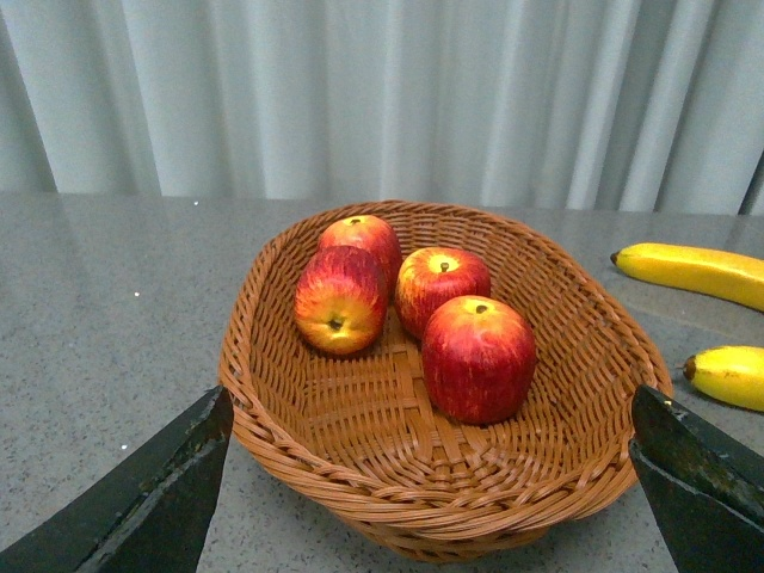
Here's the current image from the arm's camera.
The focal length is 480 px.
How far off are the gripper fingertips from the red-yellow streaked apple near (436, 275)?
Roughly 23cm.
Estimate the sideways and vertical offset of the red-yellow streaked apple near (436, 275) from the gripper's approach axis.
3cm right, 8cm down.
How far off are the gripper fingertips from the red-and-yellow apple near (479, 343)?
Roughly 16cm.
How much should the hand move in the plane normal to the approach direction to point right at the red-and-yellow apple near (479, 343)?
4cm right, 8cm down.
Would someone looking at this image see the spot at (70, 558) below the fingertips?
Yes.
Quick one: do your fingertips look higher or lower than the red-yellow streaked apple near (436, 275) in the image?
Lower.
